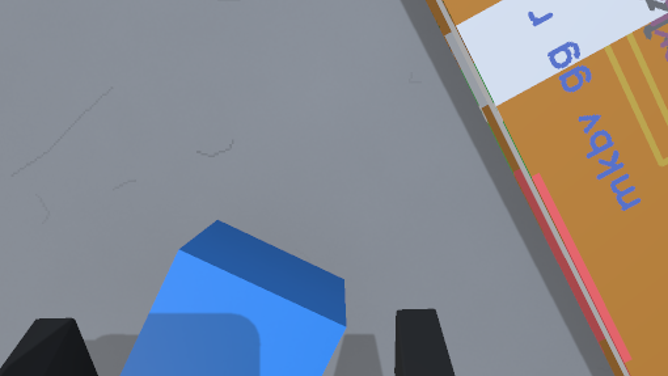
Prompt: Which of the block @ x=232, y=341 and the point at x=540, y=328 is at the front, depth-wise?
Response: the block @ x=232, y=341

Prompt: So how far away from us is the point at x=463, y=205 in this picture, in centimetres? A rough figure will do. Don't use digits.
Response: fourteen centimetres

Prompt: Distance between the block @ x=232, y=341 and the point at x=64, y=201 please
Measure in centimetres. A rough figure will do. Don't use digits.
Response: six centimetres

